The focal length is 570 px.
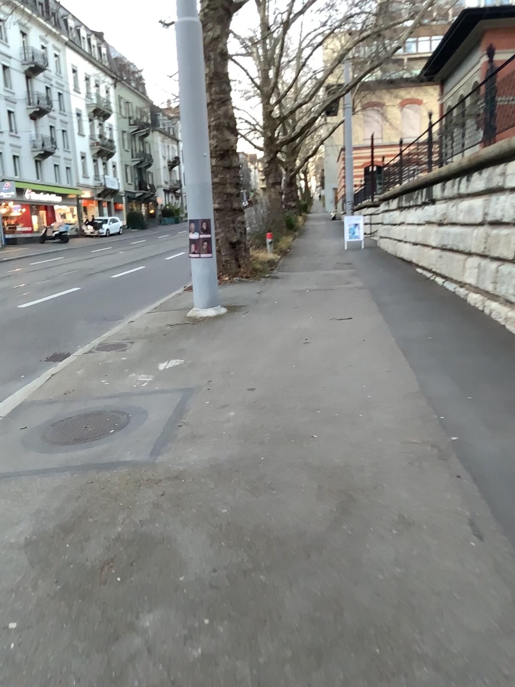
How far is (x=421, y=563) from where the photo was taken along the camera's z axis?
2.48m

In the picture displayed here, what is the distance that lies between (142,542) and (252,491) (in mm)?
706

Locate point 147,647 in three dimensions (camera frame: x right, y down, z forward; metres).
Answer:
(-0.41, 1.17, 2.14)

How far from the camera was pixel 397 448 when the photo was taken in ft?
12.0

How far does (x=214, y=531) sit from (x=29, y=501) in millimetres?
1260

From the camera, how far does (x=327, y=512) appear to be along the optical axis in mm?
2967

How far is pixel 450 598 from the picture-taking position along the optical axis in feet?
7.40

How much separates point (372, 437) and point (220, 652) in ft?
6.79

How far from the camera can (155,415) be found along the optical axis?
459 centimetres

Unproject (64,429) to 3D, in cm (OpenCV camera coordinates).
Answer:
(-153, 74, 452)

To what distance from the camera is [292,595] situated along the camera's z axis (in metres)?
2.34

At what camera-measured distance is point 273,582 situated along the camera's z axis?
7.99 ft

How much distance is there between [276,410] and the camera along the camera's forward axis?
14.7 ft

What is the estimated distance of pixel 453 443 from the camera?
3664mm

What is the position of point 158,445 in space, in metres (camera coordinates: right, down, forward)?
(-0.70, 0.78, 4.03)

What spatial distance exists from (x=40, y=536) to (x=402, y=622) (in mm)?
1888

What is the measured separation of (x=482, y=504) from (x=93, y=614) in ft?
6.37
